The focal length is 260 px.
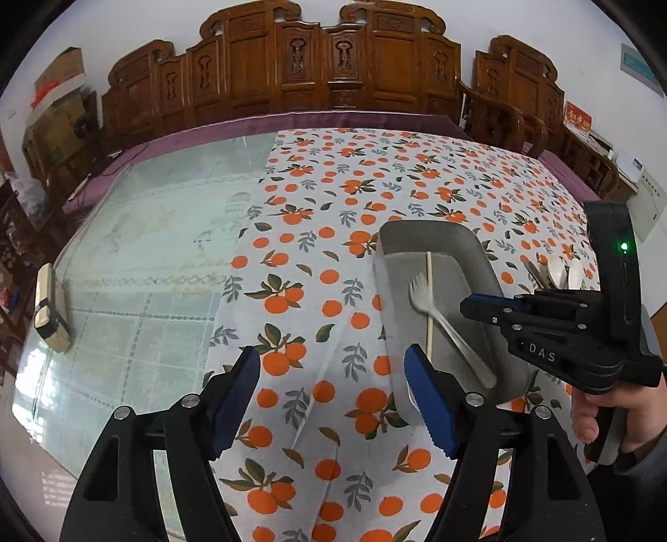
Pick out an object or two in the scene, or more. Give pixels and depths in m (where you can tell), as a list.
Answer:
- orange-print cloth (334, 209): 0.374 m
- glass tabletop (138, 259)

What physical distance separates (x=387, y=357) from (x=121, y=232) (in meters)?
0.525

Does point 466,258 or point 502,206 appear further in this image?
point 502,206

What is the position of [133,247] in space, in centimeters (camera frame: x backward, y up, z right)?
(-34.8, 6.4, -35.3)

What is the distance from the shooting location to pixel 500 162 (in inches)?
20.61

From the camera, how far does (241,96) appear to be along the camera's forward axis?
97.0 cm

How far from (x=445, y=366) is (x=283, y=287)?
19.6 centimetres

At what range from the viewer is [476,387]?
0.216 m

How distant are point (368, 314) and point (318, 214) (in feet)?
0.580

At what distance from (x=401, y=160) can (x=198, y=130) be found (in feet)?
3.546

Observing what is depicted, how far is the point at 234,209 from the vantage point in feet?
1.266

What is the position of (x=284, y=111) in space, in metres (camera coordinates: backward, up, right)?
(-1.037, 0.847, -0.237)

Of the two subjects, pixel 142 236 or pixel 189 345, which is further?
pixel 142 236

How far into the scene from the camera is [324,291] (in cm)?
28.8

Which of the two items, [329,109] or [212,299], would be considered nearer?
[212,299]

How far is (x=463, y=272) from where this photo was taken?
0.299 meters

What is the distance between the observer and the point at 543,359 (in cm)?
10.6

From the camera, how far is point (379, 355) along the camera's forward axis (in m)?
0.243
